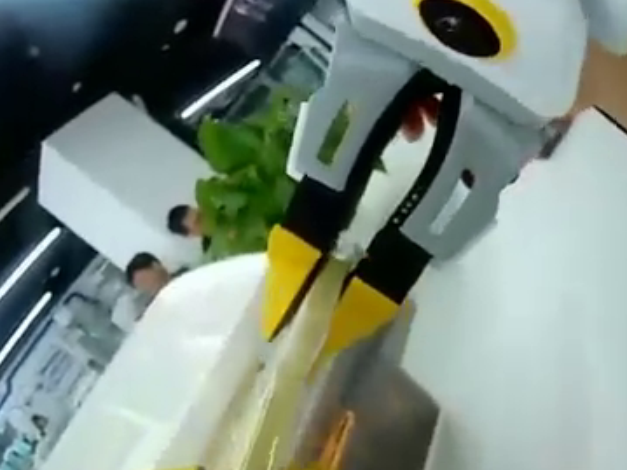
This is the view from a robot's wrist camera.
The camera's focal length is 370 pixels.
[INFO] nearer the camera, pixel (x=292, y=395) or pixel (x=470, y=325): pixel (x=292, y=395)
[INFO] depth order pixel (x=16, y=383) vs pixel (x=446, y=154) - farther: pixel (x=16, y=383)
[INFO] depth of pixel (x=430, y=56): 103 millimeters
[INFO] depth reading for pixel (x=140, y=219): 2739 millimeters
